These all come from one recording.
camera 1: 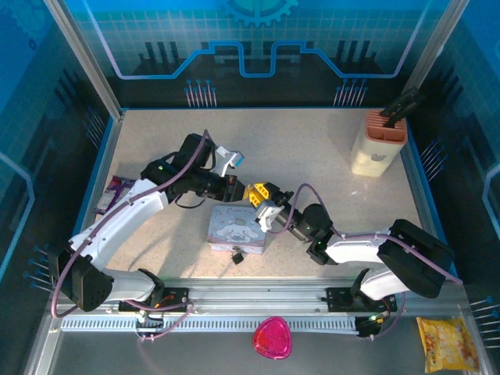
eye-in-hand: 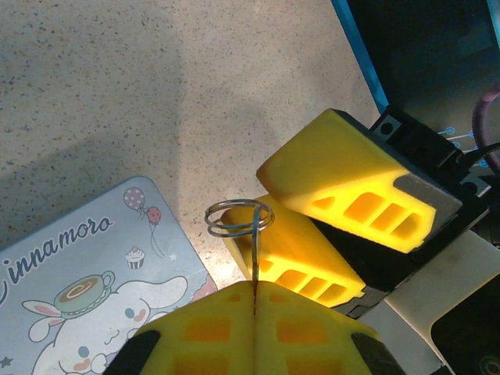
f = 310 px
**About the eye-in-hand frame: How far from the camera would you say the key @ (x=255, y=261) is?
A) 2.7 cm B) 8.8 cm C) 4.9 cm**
B)

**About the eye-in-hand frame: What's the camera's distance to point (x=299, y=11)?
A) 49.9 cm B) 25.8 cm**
A)

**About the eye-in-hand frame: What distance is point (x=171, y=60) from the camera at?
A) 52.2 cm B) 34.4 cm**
B)

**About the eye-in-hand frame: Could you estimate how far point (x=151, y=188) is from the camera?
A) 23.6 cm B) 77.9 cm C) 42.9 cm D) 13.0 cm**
A)

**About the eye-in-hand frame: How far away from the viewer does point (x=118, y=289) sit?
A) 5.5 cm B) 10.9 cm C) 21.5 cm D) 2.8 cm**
C)

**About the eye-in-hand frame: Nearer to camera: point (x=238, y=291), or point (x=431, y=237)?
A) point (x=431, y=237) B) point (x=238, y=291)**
B)

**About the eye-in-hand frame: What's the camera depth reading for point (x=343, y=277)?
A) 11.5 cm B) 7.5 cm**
A)

